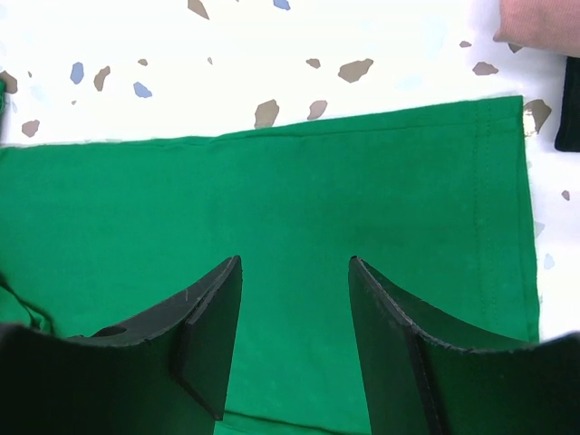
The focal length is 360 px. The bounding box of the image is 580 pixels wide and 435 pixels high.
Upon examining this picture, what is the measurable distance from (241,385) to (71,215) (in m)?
0.186

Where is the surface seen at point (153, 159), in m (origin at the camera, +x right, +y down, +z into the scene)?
(-0.099, -0.043, 0.244)

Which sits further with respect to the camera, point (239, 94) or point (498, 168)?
point (239, 94)

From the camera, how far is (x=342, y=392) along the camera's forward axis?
9.26 inches

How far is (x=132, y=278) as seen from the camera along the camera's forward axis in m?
0.271

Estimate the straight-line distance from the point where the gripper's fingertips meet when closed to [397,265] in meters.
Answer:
0.084

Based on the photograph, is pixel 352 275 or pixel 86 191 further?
pixel 86 191

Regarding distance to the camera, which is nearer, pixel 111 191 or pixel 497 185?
pixel 497 185

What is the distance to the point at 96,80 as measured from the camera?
9.71 inches

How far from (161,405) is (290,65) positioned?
0.188 m

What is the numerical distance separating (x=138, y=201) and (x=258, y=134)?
0.346ft

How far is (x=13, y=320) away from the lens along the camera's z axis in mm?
316

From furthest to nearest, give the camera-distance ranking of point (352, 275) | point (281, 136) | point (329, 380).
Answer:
point (329, 380) > point (281, 136) > point (352, 275)

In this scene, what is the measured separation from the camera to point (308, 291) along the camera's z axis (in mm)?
228

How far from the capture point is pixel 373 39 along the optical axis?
188 mm

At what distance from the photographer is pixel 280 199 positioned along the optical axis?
222 mm

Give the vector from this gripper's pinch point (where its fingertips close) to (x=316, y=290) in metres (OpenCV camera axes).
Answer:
(0.014, 0.025, 0.077)

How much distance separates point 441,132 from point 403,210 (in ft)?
0.151

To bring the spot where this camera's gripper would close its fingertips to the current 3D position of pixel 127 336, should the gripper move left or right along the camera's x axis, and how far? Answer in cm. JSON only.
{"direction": "left", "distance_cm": 3.1}

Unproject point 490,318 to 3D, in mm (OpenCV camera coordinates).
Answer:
(108, 53, 198)

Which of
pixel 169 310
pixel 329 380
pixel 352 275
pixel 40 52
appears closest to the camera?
pixel 169 310

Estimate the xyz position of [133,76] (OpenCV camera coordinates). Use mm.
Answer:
(-110, -98, 237)

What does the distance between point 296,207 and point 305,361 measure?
0.104 meters

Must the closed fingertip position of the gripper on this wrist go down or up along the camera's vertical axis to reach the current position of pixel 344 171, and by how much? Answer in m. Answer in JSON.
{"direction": "up", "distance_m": 0.048}

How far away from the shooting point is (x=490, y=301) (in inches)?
7.71

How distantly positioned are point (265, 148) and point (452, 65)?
111 millimetres

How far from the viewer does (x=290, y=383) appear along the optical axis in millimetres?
246
